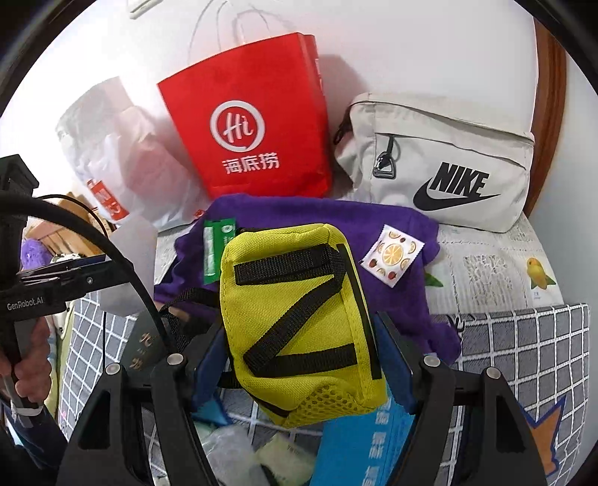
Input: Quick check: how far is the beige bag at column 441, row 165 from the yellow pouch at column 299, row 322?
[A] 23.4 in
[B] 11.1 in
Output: B
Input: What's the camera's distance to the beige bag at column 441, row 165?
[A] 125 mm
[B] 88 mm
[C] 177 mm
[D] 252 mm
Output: D
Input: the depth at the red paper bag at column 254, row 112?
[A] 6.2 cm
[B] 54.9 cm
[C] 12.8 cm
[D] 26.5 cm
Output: D
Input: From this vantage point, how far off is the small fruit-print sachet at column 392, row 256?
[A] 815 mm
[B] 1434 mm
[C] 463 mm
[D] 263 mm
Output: D
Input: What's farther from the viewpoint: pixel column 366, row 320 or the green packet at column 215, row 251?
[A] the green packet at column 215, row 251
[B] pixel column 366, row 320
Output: A
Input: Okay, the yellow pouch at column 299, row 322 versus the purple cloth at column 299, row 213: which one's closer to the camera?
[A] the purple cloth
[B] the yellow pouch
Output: B
